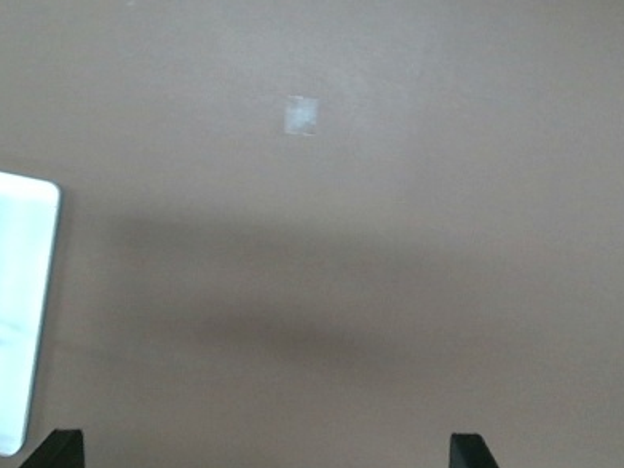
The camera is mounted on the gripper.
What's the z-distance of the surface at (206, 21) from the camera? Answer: 494 mm
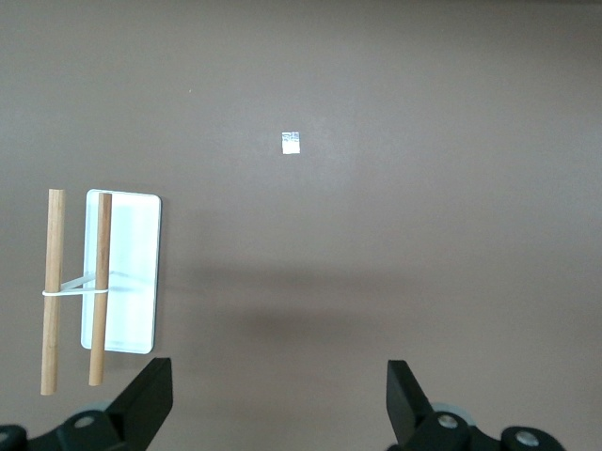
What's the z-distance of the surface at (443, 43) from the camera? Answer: 522 mm
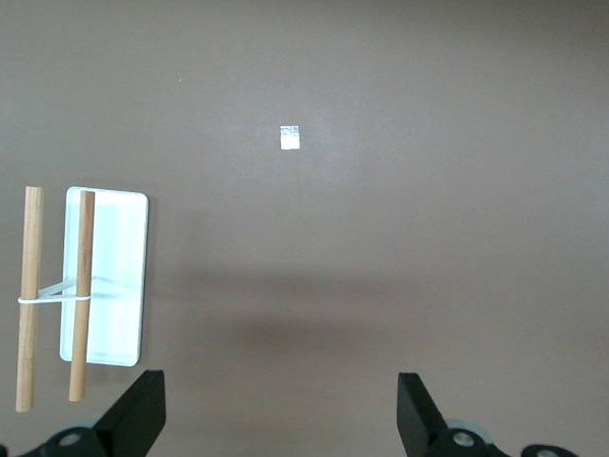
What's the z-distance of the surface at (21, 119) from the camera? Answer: 527 mm
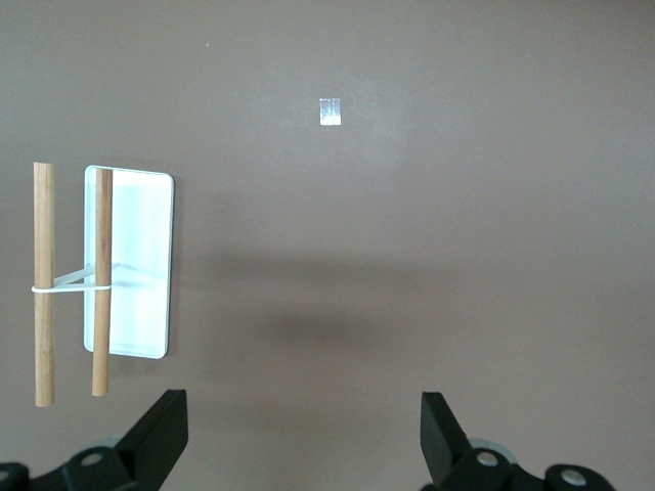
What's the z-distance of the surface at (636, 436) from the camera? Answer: 541 mm
